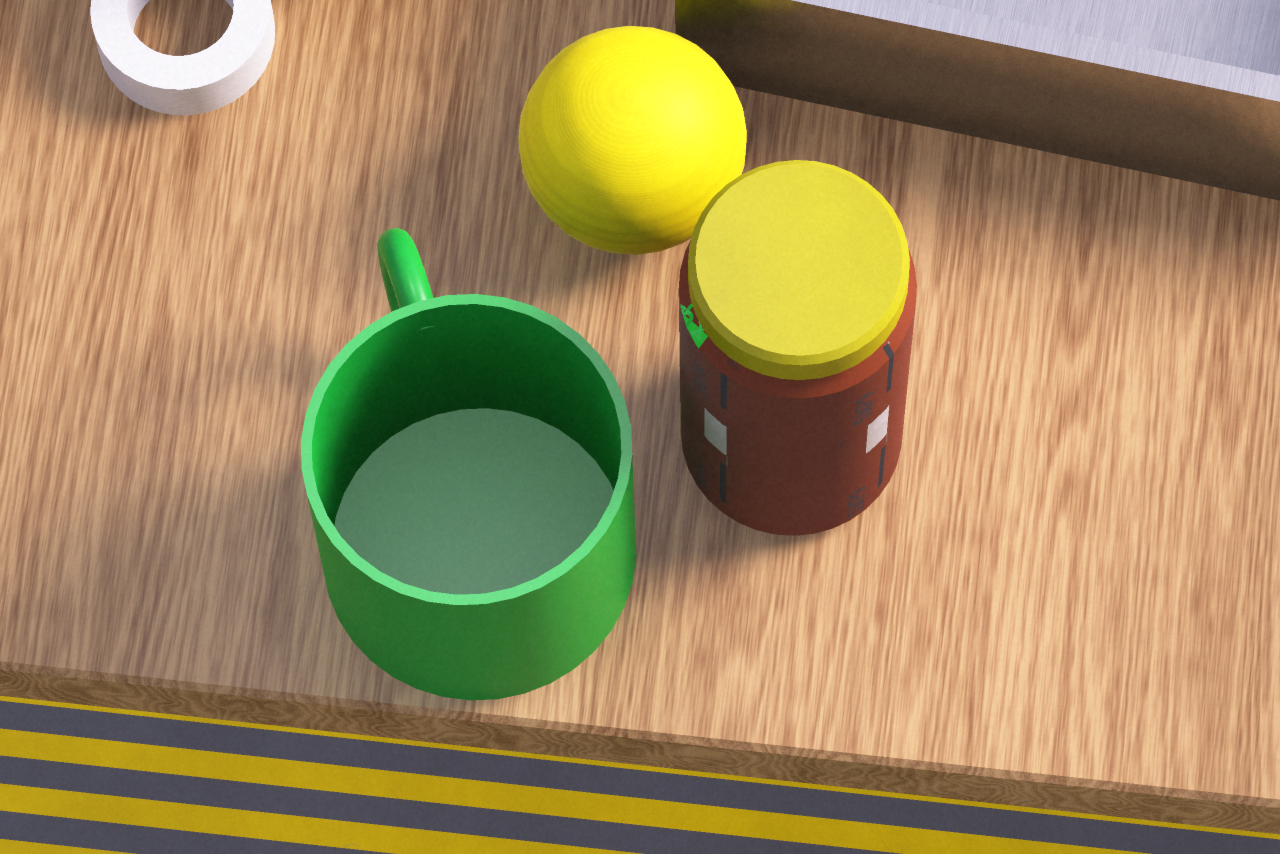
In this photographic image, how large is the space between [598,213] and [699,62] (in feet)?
0.174

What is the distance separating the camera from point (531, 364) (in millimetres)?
1484

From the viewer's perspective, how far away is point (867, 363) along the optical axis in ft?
4.610

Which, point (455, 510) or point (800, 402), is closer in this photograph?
point (800, 402)

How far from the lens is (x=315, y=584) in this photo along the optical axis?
4.962 ft

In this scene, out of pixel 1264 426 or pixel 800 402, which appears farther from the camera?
pixel 1264 426

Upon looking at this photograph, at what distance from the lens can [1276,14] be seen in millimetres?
1569

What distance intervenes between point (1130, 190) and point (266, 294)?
0.259 meters

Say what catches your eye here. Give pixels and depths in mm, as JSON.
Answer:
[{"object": "jar", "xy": [795, 347], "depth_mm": 1388}, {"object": "mug", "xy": [470, 489], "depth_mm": 1518}]

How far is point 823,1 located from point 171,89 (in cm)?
19.9

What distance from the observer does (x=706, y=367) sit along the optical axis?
4.644 ft

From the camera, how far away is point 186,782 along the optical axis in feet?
7.927

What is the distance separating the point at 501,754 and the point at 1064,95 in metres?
0.954

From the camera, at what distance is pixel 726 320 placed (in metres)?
1.391

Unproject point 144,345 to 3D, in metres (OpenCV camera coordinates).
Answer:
(-0.146, -0.024, 1.539)

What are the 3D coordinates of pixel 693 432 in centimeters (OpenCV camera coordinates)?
(1.5, 0.2, 147.9)

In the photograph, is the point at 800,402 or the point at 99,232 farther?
the point at 99,232

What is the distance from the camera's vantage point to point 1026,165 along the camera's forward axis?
1556 mm
